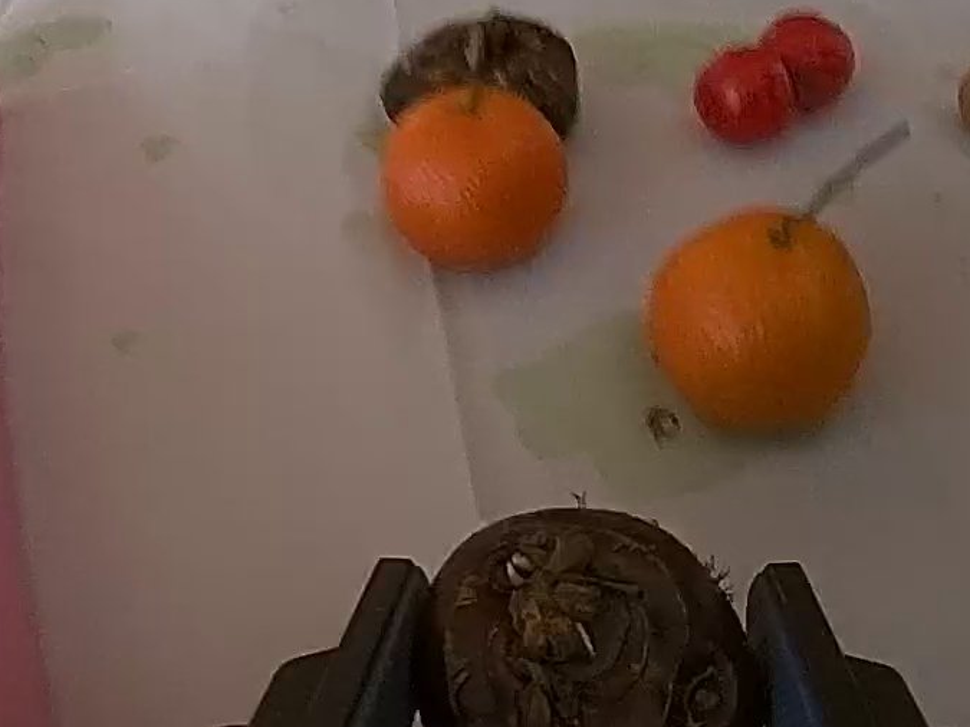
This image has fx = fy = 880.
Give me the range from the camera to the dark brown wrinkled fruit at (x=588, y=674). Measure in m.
I'd estimate 0.098 metres.
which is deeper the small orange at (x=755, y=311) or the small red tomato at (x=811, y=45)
Probably the small red tomato.
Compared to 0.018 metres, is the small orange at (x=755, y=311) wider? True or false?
True
